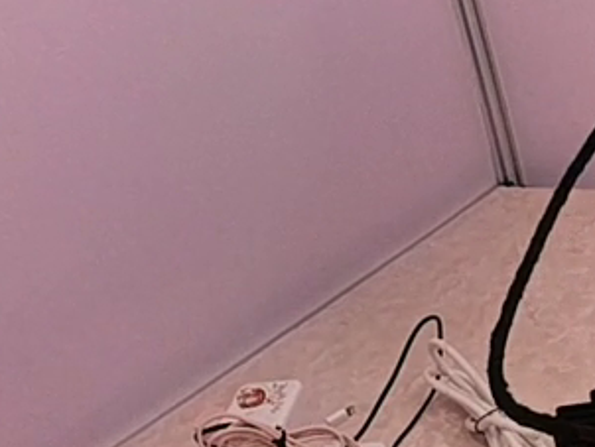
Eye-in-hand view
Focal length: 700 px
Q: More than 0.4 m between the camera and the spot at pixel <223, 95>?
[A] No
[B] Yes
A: B
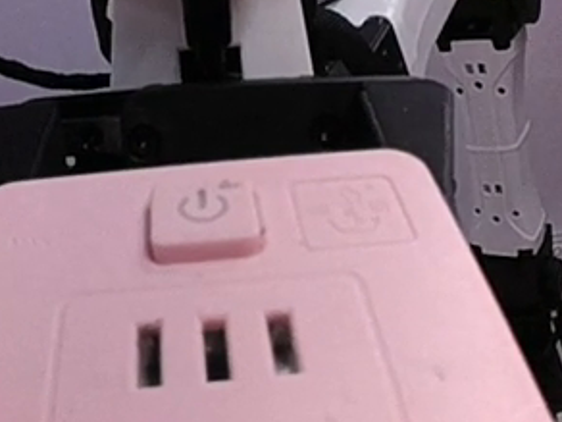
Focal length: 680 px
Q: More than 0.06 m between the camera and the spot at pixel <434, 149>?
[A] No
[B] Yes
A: B
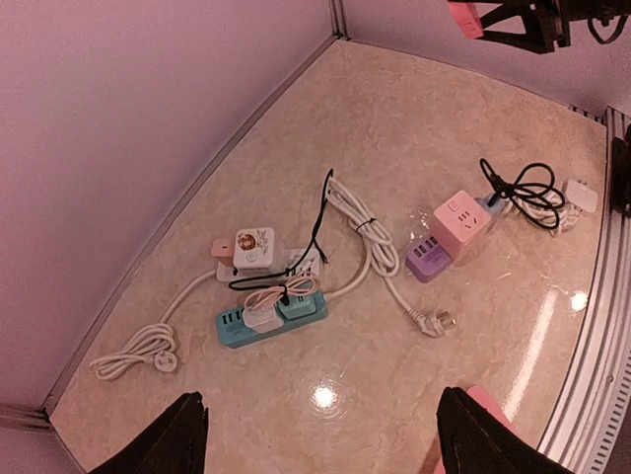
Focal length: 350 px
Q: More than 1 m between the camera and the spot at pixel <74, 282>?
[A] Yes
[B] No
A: B
